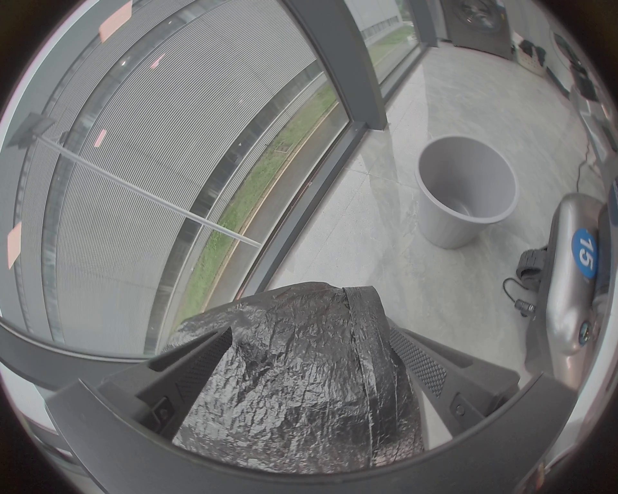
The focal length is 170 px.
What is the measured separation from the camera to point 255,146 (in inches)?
18.29

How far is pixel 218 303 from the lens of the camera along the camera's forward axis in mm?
614

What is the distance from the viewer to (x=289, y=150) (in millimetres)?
558

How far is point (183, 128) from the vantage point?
11.71 inches

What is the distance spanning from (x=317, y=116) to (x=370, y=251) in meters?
0.563

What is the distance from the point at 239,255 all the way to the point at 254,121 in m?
0.462

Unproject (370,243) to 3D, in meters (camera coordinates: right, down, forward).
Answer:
(0.202, -0.012, 0.530)

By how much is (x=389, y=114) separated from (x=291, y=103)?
20.62 inches

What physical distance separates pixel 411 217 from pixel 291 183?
456 mm

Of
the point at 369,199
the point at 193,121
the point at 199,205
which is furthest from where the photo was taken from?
the point at 369,199

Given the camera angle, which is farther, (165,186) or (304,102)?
(304,102)

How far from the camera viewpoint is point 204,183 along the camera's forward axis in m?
0.409

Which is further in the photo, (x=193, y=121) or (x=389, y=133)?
(x=389, y=133)

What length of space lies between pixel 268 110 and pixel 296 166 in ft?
0.763

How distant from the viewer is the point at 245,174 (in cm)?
48.7

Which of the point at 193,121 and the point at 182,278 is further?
the point at 182,278

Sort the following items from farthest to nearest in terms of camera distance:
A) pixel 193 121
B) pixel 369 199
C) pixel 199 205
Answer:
pixel 369 199, pixel 199 205, pixel 193 121

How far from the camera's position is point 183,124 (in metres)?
0.292

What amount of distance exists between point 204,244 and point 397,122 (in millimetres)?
957

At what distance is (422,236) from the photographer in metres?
0.452

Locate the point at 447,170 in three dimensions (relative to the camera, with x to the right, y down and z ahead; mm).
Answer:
(364, -204, 334)

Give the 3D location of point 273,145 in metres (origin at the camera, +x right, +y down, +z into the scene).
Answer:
(-0.120, -0.346, 0.505)

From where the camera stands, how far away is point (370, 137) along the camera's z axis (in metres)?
0.653
